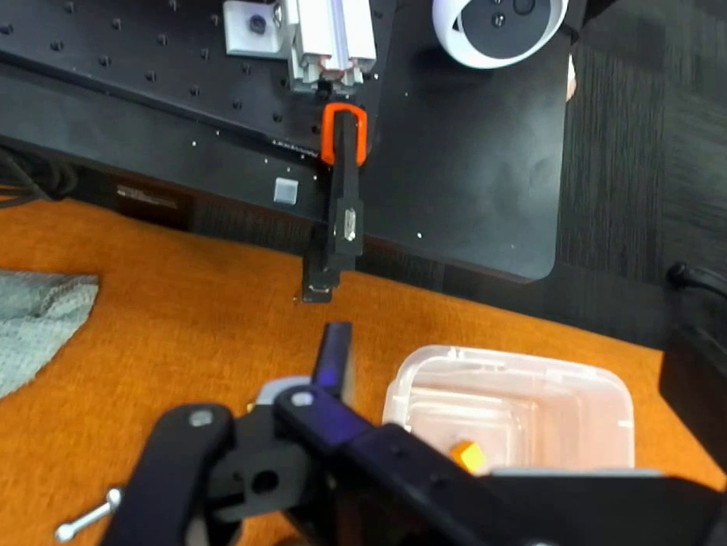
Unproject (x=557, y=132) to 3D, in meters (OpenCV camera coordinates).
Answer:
(0.153, -0.111, 0.440)

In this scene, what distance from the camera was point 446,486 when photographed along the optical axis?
84 millimetres

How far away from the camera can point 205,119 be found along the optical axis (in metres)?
0.347

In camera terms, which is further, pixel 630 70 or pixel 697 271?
pixel 630 70

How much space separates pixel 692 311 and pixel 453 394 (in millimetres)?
1028

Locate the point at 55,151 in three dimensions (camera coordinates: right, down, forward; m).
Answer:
(-0.168, -0.067, 0.327)

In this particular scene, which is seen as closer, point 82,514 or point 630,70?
point 82,514

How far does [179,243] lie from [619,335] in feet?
3.496

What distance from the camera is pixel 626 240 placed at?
4.512 feet

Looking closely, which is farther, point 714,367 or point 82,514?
point 82,514

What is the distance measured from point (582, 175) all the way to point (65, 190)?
47.28 inches

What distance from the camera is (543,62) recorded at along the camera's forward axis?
0.447m

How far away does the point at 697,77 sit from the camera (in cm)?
156.0

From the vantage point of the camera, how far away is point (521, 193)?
41.8 cm

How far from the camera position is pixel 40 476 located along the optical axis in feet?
1.820

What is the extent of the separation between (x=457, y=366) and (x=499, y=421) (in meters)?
0.174

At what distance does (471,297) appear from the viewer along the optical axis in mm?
1218

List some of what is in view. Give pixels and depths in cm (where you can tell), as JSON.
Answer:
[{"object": "yellow block", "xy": [469, 456]}, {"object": "black table", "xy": [467, 188], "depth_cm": 40.3}]
